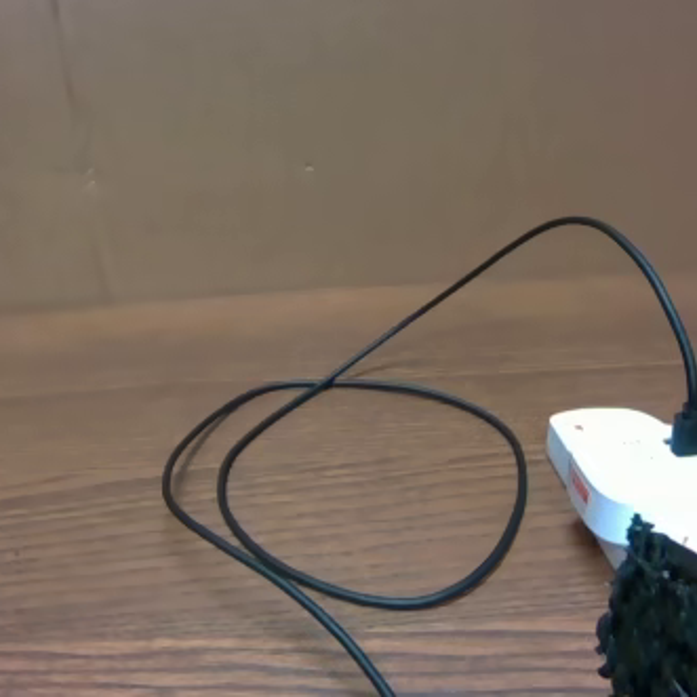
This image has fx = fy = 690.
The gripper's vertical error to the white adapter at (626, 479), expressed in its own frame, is 12 centimeters down.
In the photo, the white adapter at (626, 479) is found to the right of the gripper.
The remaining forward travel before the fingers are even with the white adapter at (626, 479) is 17 centimeters.
